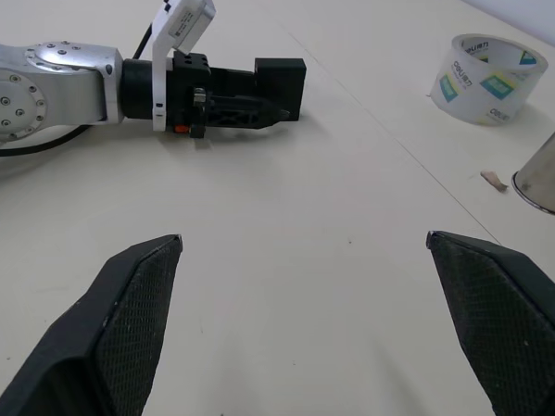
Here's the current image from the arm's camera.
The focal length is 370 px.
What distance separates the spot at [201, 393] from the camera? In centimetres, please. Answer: 18.0cm
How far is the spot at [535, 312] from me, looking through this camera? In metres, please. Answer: 0.065m
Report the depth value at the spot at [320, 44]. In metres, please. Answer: 0.501m
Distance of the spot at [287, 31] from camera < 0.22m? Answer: nope
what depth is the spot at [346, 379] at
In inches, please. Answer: 7.6in
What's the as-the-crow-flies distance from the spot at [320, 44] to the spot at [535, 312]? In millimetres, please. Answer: 499mm
